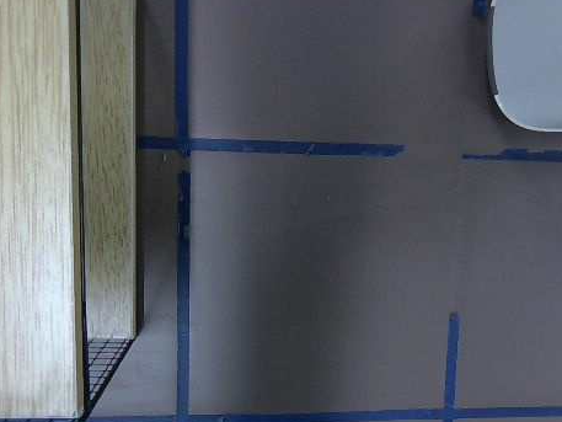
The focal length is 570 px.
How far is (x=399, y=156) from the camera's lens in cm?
48.6

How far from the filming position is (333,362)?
0.499 metres

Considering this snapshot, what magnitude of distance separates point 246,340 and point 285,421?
0.084 m

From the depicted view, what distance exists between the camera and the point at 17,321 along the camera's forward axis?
0.311 meters

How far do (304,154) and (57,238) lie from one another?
0.753 ft

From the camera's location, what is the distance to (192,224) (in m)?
0.480

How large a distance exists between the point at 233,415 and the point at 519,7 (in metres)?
0.403

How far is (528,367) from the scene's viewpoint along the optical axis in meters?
0.511

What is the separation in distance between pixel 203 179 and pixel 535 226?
296 millimetres

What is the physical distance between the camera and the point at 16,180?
11.99 inches

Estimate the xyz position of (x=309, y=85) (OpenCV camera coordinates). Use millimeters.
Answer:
(24, -103, 475)

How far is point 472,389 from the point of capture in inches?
20.06

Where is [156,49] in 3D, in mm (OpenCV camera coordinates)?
(-98, -127, 465)

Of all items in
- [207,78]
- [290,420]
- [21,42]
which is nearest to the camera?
[21,42]

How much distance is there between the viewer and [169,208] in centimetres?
47.7

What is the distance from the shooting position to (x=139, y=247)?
478mm

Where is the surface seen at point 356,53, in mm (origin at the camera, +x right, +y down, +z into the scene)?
(62, -130, 475)

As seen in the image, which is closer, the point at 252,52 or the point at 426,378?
the point at 252,52

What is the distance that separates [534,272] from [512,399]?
12.2 cm

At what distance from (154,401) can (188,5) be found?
0.331m

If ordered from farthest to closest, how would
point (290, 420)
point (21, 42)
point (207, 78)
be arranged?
point (290, 420)
point (207, 78)
point (21, 42)

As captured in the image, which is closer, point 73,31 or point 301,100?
point 73,31

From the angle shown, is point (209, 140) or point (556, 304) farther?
point (556, 304)
